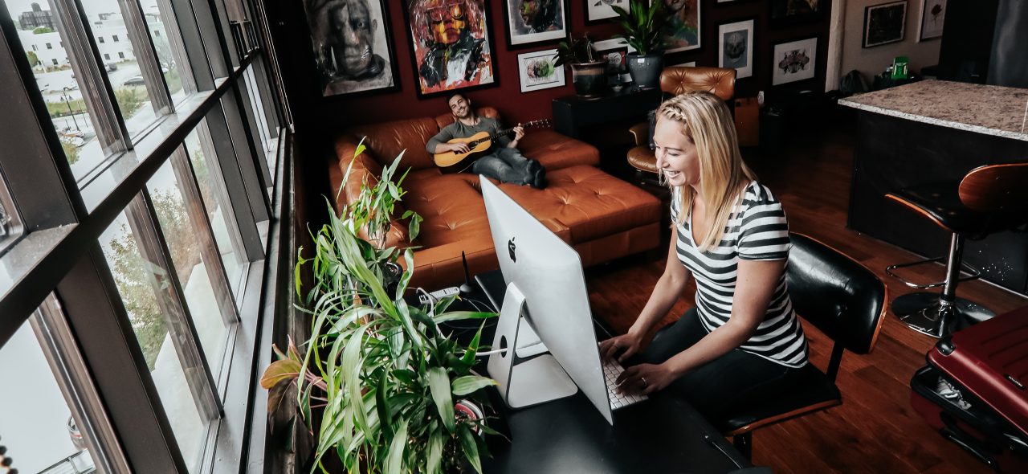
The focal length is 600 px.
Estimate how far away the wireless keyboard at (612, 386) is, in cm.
144.2
